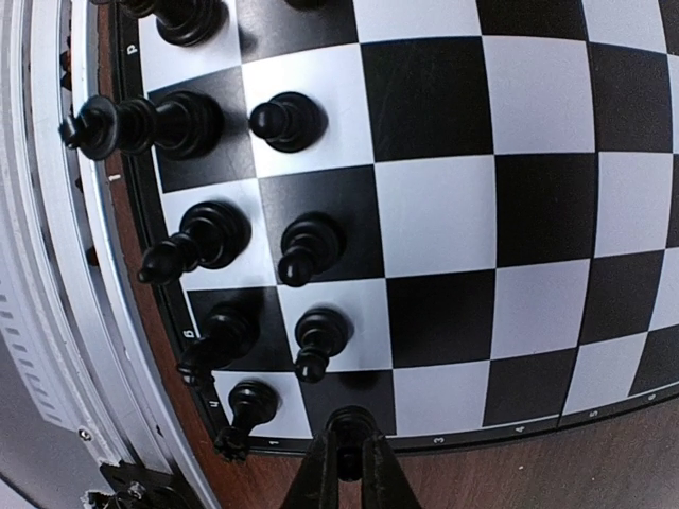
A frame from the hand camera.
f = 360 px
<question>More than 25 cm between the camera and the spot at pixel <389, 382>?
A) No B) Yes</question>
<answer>A) No</answer>
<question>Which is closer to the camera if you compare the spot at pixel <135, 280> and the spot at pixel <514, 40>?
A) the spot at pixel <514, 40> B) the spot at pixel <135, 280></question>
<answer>A) the spot at pixel <514, 40></answer>
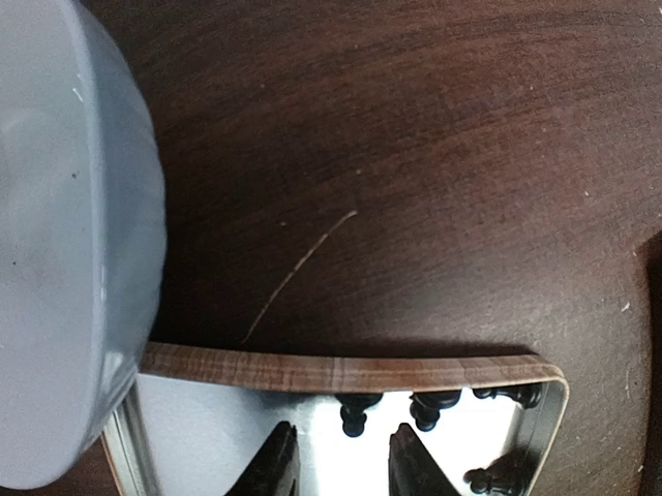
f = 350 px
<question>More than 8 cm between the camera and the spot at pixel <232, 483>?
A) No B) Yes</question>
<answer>B) Yes</answer>
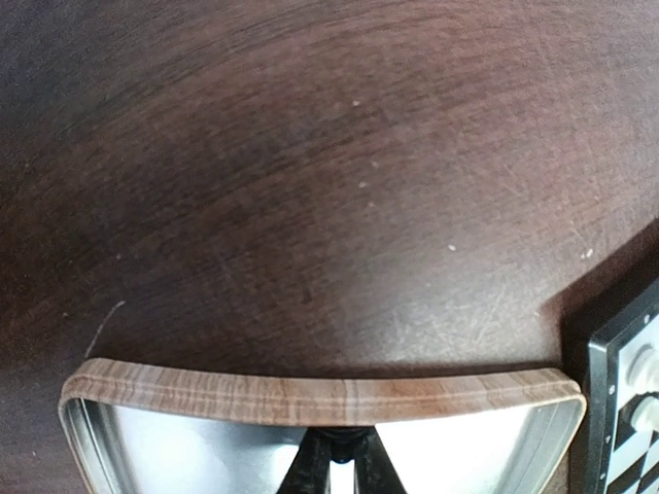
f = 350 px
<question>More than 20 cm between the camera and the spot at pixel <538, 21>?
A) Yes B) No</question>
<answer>B) No</answer>
